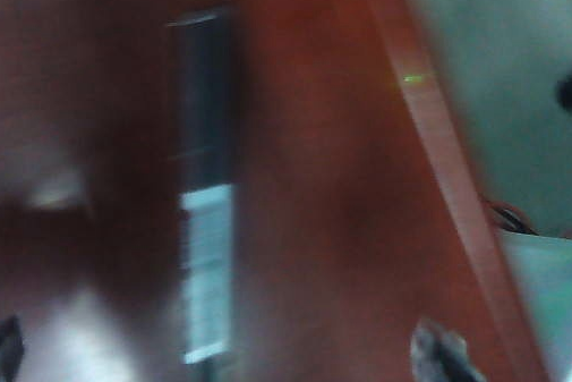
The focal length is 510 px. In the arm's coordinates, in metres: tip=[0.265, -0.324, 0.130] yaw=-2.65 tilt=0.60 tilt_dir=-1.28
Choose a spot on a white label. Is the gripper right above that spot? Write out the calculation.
White label: pixel (204, 240)
Where the gripper would land: (208, 267)
Error right in the picture ~ -0.002 m
Error up in the picture ~ 0.009 m
Picture right, in the arm's axes = (cos(yaw), sin(yaw)) = (cos(-2.65), sin(-2.65)) = (-0.882, -0.472)
Picture up, in the arm's axes = (-sin(yaw), cos(yaw)) = (0.472, -0.882)
Move = error right * picture right + error up * picture up = -0.002 * (-0.882, -0.472) + 0.009 * (0.472, -0.882) = (0.006, -0.007) m
Goal = tip + move = (0.265, -0.324) + (0.006, -0.007) = (0.271, -0.331) m
Distance to move = sqrt(0.006**2 + (-0.007)**2) = 0.009 m
Lined up (within 0.02 m)? 0.009 < 0.02, so yes
